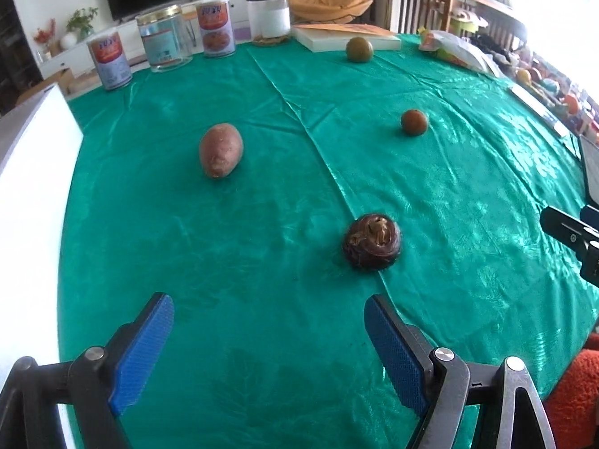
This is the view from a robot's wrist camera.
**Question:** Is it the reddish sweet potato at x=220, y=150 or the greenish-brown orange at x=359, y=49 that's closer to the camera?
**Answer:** The closer one is the reddish sweet potato.

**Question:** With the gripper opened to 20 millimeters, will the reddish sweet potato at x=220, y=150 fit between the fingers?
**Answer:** no

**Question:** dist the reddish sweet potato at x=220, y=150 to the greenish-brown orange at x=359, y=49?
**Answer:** The distance is about 341 millimeters.

